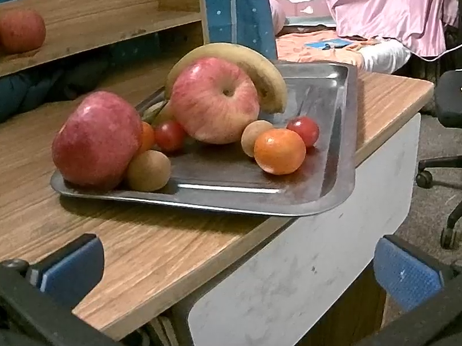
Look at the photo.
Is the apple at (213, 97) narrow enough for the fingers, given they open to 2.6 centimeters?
no
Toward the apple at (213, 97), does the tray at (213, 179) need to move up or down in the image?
up
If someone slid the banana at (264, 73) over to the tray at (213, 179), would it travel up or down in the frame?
down
